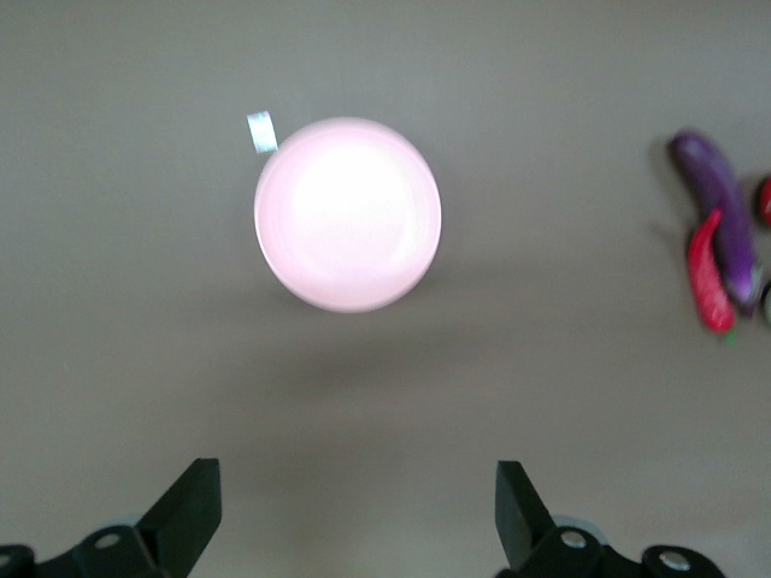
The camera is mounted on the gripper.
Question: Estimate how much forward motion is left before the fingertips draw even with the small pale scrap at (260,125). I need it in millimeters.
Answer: 347 millimeters forward.

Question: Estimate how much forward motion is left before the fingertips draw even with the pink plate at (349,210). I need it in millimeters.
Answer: 355 millimeters forward.

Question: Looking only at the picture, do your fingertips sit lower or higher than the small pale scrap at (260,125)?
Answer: The fingertips are lower in the picture.

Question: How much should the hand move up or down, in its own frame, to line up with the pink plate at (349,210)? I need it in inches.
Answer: The up/down offset of the pink plate at (349,210) from the tool axis, in the gripper frame, is 4.8 inches up.

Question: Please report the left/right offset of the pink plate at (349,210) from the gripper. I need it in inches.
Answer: Close to 1.3 inches left.

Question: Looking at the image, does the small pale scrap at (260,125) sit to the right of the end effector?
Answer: no

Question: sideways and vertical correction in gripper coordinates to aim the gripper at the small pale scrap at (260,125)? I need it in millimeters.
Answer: It's 126 millimeters left and 211 millimeters up in the gripper's frame.

